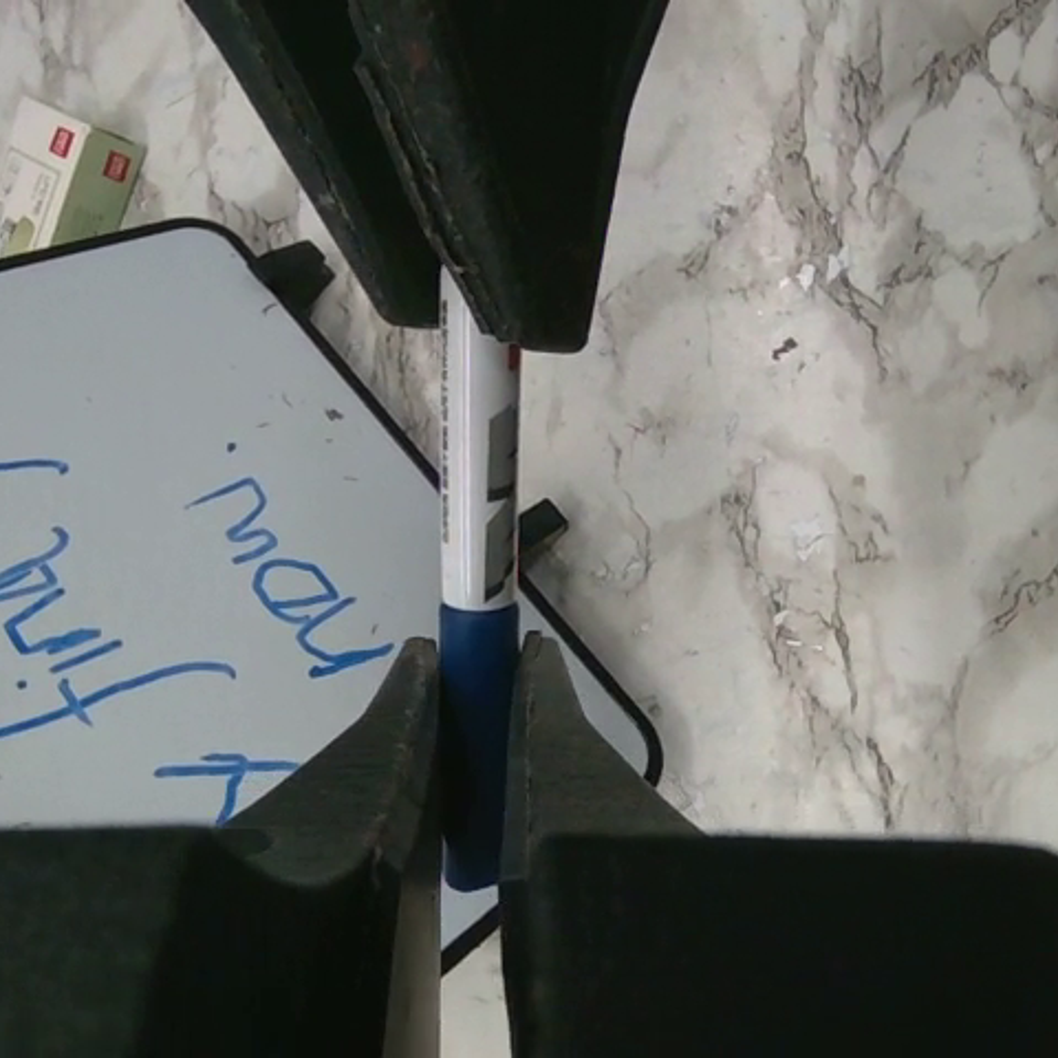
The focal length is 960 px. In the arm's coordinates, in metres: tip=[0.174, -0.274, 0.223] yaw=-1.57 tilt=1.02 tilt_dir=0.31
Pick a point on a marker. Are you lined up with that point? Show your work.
Marker: at (481, 362)
Where the gripper would land, going straight down: (769, 631)
Gap right in the picture ≈ 0.017 m (measured parallel to the ground, though from here the point appears left of the landing spot)
Gap up in the picture ≈ 0.038 m
Picture right, in the arm's axes = (cos(yaw), sin(yaw)) = (cos(-1.57), sin(-1.57)) = (0.001, -1.000)
Picture up, in the arm's axes = (-sin(yaw), cos(yaw)) = (1.000, 0.001)
Move = gap right · picture right + gap up · picture up = 0.017 · (0.001, -1.000) + 0.038 · (1.000, 0.001) = (0.038, -0.017) m
Target = tip + move = (0.174, -0.274) + (0.038, -0.017) = (0.212, -0.291) m
Distance to move = √(0.038² + (-0.017)²) = 0.042 m
Lined up (within 0.02 m)? 0.042 ≥ 0.02, so no
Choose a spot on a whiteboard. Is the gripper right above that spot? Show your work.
Whiteboard: at (54, 497)
Where the gripper would land, going straight down: (769, 631)
Gap right in the picture ≈ -0.202 m
Gap up in the picture ≈ 0.045 m
Picture right, in the arm's axes = (cos(yaw), sin(yaw)) = (cos(-1.57), sin(-1.57)) = (0.001, -1.000)
Picture up, in the arm's axes = (-sin(yaw), cos(yaw)) = (1.000, 0.001)
Move = gap right · picture right + gap up · picture up = -0.202 · (0.001, -1.000) + 0.045 · (1.000, 0.001) = (0.045, 0.202) m
Target = tip + move = (0.174, -0.274) + (0.045, 0.202) = (0.219, -0.072) m
Distance to move = √(0.045² + 0.202²) = 0.207 m
Lined up (within 0.02 m)? 0.207 ≥ 0.02, so no
